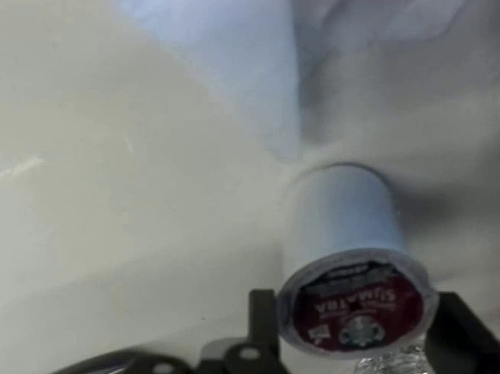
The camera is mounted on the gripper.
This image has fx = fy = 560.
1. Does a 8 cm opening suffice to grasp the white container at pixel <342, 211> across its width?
yep
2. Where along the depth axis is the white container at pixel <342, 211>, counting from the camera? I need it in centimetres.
16.5 cm
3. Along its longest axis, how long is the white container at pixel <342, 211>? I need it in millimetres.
63 mm
